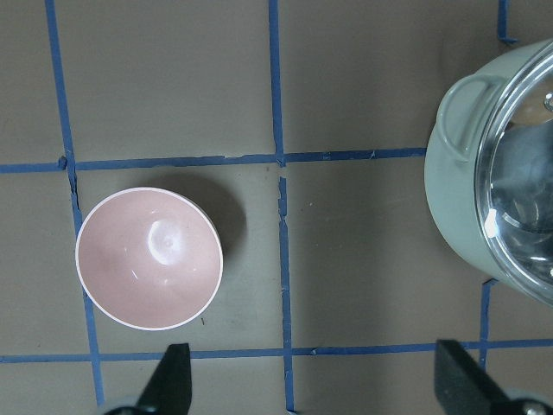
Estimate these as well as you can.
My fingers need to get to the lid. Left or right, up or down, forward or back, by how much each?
right by 224 millimeters; up by 65 millimeters; forward by 257 millimeters
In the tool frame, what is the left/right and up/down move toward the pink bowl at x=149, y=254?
left by 164 millimeters; down by 29 millimeters
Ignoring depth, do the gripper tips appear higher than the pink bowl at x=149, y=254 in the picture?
no
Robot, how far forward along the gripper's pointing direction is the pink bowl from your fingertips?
approx. 298 millimeters
